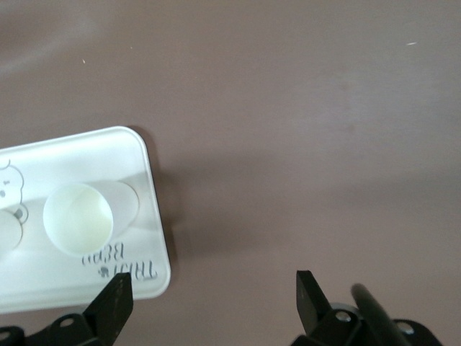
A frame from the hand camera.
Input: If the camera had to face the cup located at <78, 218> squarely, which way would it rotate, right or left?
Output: left
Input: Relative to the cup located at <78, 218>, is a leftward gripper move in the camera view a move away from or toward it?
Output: toward
